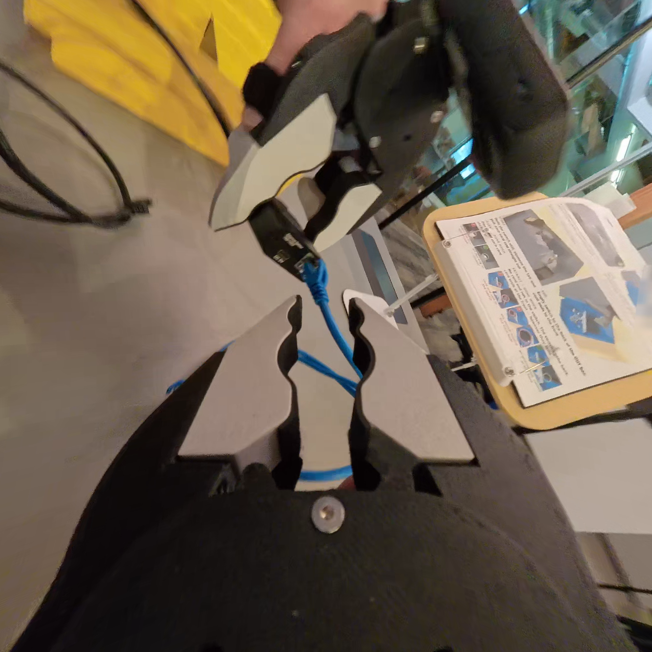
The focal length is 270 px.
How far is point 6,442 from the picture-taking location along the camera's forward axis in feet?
0.49

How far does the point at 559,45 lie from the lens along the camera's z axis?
3.96m

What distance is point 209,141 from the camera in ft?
1.15

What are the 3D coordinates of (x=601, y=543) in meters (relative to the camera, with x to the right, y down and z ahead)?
(4.017, 3.169, 3.992)

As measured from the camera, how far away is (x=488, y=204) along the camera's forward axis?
44.2cm

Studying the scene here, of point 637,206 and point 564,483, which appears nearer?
point 637,206

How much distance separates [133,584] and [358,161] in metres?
0.21

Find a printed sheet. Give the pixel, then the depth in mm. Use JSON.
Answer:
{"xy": [546, 300], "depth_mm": 387}

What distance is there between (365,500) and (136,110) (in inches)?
17.18

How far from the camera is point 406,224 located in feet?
13.24

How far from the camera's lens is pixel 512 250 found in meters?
0.41

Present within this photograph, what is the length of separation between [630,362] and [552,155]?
1.374 ft

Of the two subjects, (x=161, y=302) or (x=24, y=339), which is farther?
(x=161, y=302)

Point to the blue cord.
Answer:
(317,282)

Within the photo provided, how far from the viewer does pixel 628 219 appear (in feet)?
6.41

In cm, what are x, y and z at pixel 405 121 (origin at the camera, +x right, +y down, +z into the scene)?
(4.6, -11.7, 15.7)

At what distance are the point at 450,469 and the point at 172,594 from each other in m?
0.06

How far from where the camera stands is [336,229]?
20.3 cm

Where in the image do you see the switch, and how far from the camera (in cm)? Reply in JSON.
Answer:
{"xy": [282, 243], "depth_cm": 15.6}

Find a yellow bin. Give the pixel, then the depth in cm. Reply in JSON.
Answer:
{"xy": [159, 70], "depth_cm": 27.6}

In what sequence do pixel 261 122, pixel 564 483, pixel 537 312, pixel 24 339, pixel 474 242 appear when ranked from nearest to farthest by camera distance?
pixel 261 122 → pixel 24 339 → pixel 537 312 → pixel 474 242 → pixel 564 483
